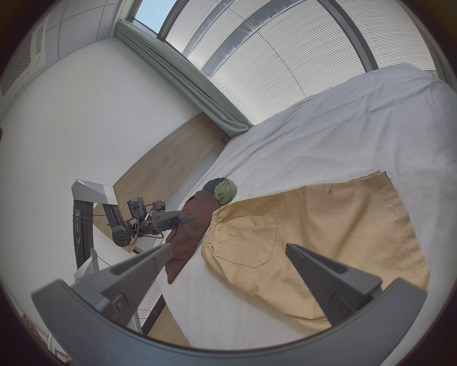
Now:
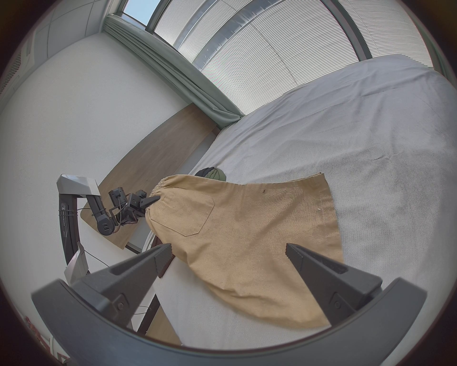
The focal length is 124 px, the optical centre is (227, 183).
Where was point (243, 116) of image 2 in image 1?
[251, 127]
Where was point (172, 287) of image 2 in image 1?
[183, 293]
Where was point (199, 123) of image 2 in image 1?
[208, 132]
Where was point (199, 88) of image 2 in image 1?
[209, 98]
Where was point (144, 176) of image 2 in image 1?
[155, 183]
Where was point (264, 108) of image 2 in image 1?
[273, 119]
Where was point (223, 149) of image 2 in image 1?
[232, 160]
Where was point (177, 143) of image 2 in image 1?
[187, 151]
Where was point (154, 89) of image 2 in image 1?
[165, 97]
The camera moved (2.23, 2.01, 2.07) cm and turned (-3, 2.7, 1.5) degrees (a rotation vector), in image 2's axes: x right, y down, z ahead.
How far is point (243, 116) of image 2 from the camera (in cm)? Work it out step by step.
Match in image 1: (251, 127)
Lens distortion: too large to triangulate
Estimated depth ≈ 119.5 cm
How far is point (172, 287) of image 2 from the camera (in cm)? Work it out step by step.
Match in image 1: (183, 293)
Lens distortion: too large to triangulate
Estimated depth ≈ 28.4 cm
